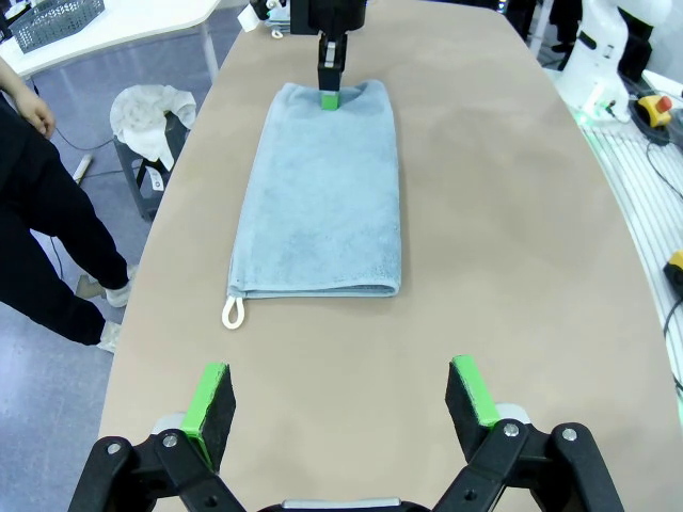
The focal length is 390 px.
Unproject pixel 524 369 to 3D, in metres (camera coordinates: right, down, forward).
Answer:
(0.173, 0.099, 0.325)

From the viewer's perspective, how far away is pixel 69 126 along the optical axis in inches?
79.19

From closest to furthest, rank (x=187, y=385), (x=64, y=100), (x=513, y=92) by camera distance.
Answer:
(x=187, y=385), (x=513, y=92), (x=64, y=100)

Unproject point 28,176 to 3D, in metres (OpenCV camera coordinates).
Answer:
(-0.729, -0.204, 0.679)

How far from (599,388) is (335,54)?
18.75 inches

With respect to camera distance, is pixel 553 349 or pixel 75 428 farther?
pixel 75 428

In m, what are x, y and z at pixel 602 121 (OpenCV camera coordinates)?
(0.618, -0.336, 0.720)

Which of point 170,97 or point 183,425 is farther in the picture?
point 170,97

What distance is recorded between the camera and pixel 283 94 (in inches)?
21.24

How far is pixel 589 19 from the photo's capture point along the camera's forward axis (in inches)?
23.09

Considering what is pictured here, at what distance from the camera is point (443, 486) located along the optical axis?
275mm

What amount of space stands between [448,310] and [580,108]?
2.362ft

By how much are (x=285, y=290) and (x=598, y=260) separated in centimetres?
35.7

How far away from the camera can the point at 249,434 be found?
301mm

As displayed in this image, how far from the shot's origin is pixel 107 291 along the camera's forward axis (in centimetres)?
127.5

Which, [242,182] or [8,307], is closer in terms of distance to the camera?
[242,182]

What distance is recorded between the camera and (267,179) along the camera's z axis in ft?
1.476

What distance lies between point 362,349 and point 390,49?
545mm

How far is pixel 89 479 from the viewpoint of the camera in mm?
70

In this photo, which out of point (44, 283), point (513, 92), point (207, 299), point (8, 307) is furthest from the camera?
point (8, 307)

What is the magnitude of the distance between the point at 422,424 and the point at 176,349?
0.770 ft

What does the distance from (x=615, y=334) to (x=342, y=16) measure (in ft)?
1.539

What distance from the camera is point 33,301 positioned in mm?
767
